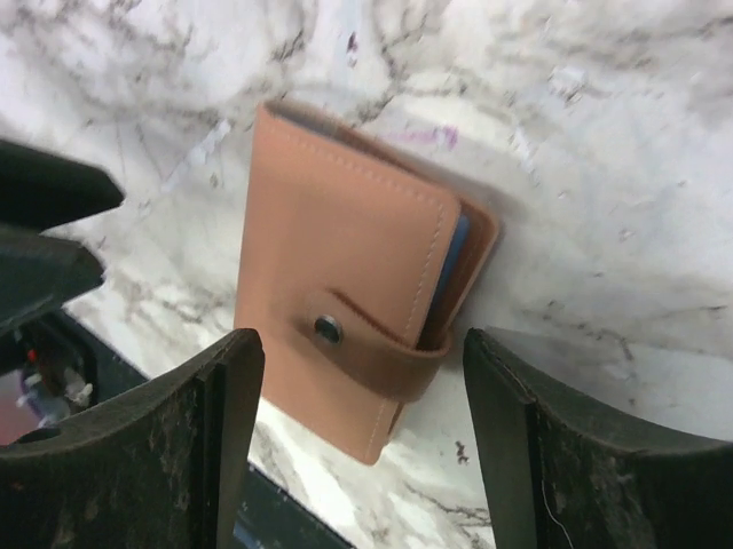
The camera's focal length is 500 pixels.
Taking 20 cm as the threshold, is the point at (614, 41) beyond it from the camera?
No
Give me the range from the camera to the point at (401, 231). Roughly is fine.
Roughly 13 cm
Compute the depth of the point at (247, 173) in camera coordinates. Roughly is fine.
Roughly 18 cm
Depth-wise, the point at (683, 228) or the point at (105, 149): which comes first?
The point at (683, 228)
Distance of the point at (535, 264) from the lens? Roughly is fine.
Roughly 13 cm
Tell me the distance between the camera and the point at (540, 33). Roughly is fine.
Roughly 11 cm
